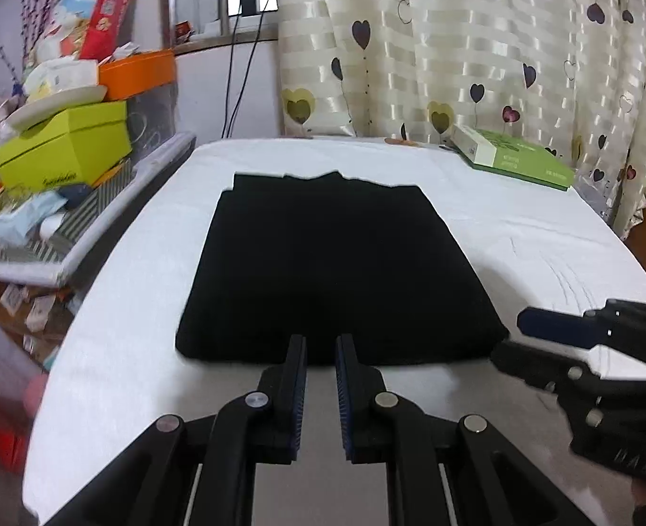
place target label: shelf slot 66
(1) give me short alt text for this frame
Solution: Robot grippers beside a folded black cloth on a white table.
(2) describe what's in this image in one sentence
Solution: A folded black cloth lies on a white-covered table in front of black robot gripper fingers, with heart-patterned curtains behind and cluttered boxes on the left.
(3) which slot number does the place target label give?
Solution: Slot 66
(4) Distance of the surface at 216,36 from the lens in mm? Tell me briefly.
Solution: 467 mm from the camera.
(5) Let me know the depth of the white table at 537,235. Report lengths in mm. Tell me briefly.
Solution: Somewhere near 296 mm.
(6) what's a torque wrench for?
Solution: It tightens a bolt or nut to a specific torque so it isn't too loose or too tight.
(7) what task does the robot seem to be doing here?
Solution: Probably folding fabric or clothing
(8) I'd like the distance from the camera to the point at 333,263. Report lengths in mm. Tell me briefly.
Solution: About 212 mm.
